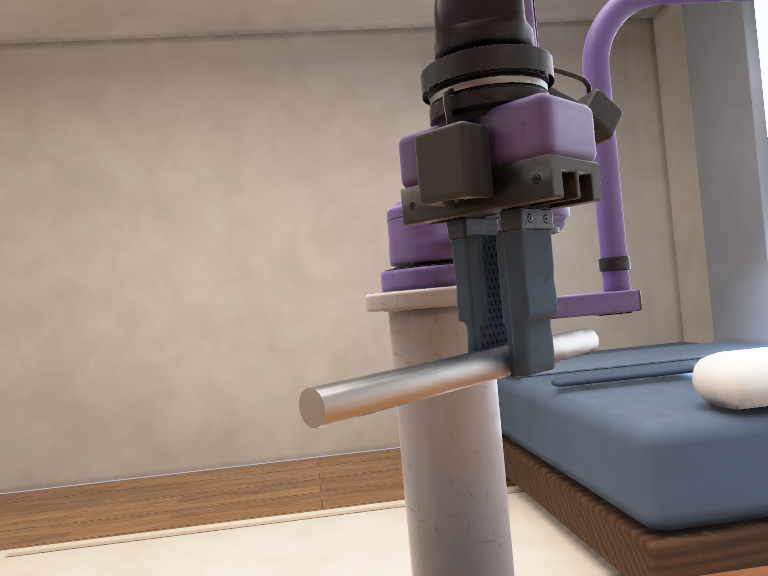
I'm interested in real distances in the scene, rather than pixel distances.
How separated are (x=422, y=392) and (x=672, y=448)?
186.5 cm

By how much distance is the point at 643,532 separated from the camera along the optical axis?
1974 millimetres

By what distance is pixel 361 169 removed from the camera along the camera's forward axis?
4405 millimetres

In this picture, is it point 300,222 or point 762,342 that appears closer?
point 762,342

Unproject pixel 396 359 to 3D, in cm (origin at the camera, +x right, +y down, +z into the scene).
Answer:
(1.4, 7.9, 73.8)

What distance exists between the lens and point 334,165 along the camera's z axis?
4.38 meters

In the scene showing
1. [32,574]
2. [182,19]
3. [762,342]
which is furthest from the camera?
[182,19]

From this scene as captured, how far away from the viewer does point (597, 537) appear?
2226 mm

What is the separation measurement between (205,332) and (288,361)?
0.56 metres

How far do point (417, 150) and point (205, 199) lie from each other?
4.15m

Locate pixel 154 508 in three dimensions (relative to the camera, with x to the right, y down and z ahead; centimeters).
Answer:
(-119.4, 114.7, 346.3)

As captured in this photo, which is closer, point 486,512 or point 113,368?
point 486,512

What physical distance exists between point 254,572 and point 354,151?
2.76 meters

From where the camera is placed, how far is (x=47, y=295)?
415.1 centimetres

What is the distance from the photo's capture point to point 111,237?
13.799 feet

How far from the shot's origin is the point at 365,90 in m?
4.42

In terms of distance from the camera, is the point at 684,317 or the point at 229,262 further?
the point at 684,317

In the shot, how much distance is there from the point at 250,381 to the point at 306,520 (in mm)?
1430

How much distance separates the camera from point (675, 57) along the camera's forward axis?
14.535 feet

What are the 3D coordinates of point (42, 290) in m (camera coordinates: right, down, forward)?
(-2.128, 0.016, 4.148)

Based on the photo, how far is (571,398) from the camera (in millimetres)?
2507

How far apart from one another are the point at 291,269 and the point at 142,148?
1.22 meters

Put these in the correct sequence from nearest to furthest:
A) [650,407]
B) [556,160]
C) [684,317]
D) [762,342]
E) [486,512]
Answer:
[556,160], [486,512], [650,407], [762,342], [684,317]
